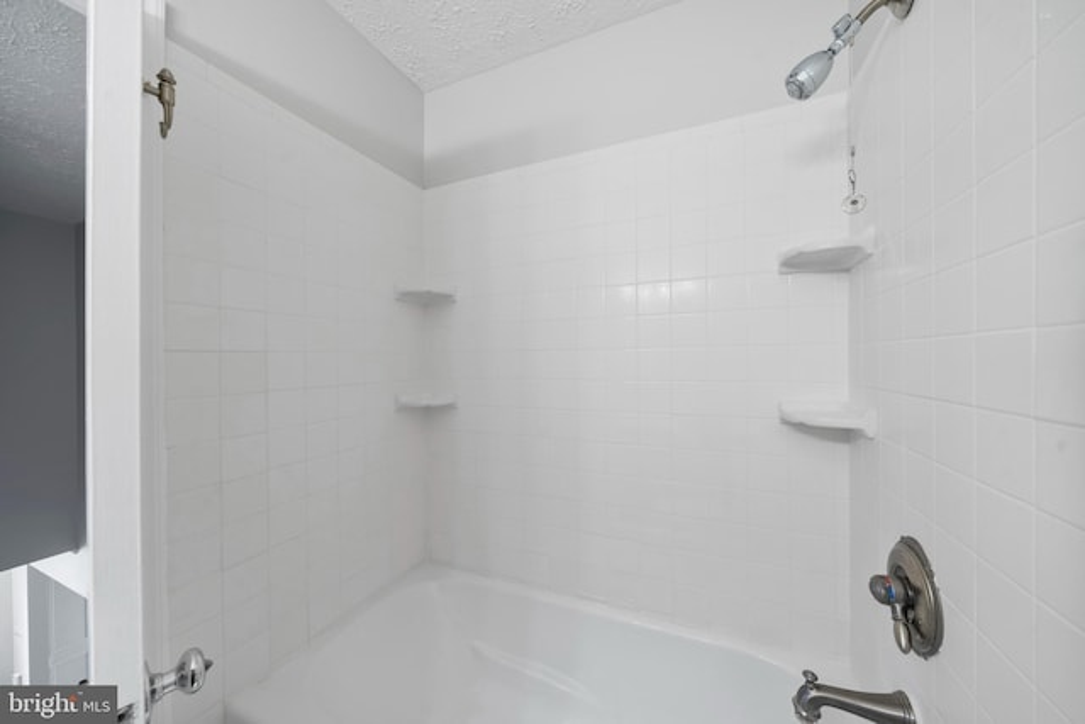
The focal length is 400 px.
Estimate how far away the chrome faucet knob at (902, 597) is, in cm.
63.8
